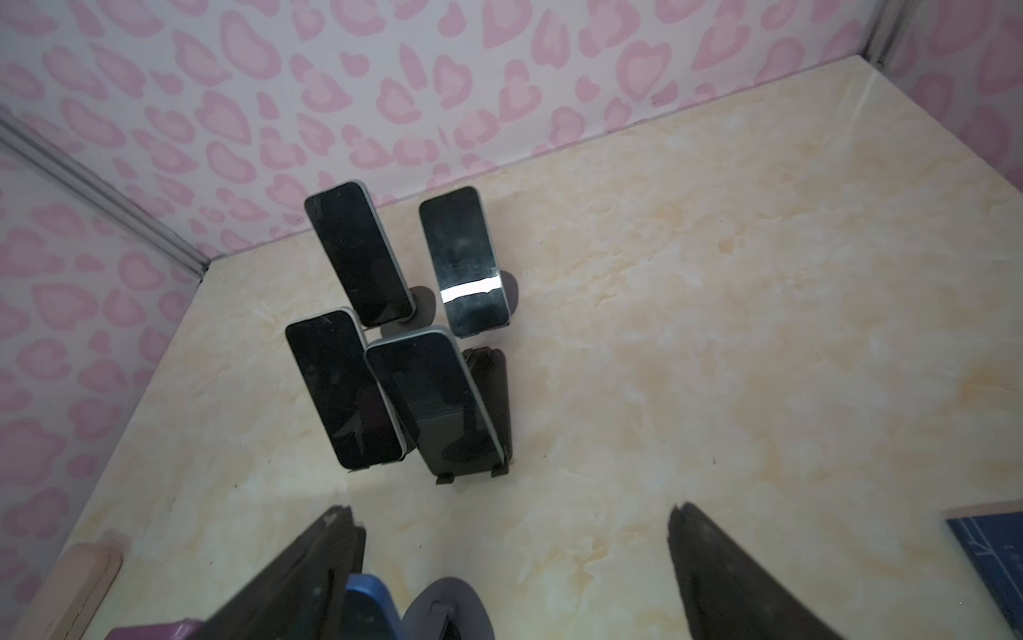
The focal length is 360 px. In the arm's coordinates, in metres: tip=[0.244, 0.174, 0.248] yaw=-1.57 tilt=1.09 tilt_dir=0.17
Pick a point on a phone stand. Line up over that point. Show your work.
Phone stand: pixel (488, 367)
Spot straight below the gripper: (599, 561)
Error right in the picture ≈ -0.095 m
Error up in the picture ≈ 0.172 m
Picture right, in the arm's axes = (cos(yaw), sin(yaw)) = (cos(-1.57), sin(-1.57)) = (0.001, -1.000)
Picture up, in the arm's axes = (-sin(yaw), cos(yaw)) = (1.000, 0.001)
Move = error right * picture right + error up * picture up = -0.095 * (0.001, -1.000) + 0.172 * (1.000, 0.001) = (0.172, 0.095) m
Goal = tip + move = (0.244, 0.174) + (0.172, 0.095) = (0.416, 0.269) m
Distance to move = sqrt(0.172^2 + 0.095^2) = 0.196 m
Lined up to begin with (within 0.02 m)? 0.196 >= 0.02, so no
